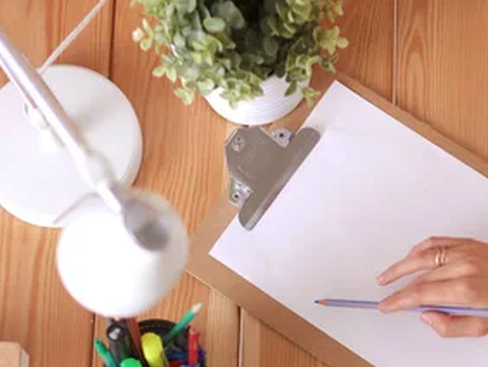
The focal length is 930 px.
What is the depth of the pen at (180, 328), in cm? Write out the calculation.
Edges: (202, 304), (163, 344)
Real size across the line of sight ≈ 5.1 cm
Size in the image = sqrt((202 - 163)^2 + (344 - 304)^2) = 56 px
Depth = focal length * real size / size in the image = 930 * 5.1 / 56 = 84.7 cm
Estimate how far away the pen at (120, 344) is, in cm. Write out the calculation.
Edges: (113, 320), (125, 359)
Real size across the line of sight ≈ 3.4 cm
Size in the image = sqrt((125 - 113)^2 + (359 - 320)^2) = 41 px
Depth = focal length * real size / size in the image = 930 * 3.4 / 41 = 77.1 cm
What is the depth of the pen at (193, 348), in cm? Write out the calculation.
Edges: (193, 330), (193, 366)
Real size across the line of sight ≈ 3.2 cm
Size in the image = 366 - 330 = 36 px
Depth = focal length * real size / size in the image = 930 * 3.2 / 36 = 82.7 cm
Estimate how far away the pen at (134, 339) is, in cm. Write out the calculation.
Edges: (131, 318), (142, 360)
Real size across the line of sight ≈ 3.7 cm
Size in the image = sqrt((142 - 131)^2 + (360 - 318)^2) = 43 px
Depth = focal length * real size / size in the image = 930 * 3.7 / 43 = 80.0 cm
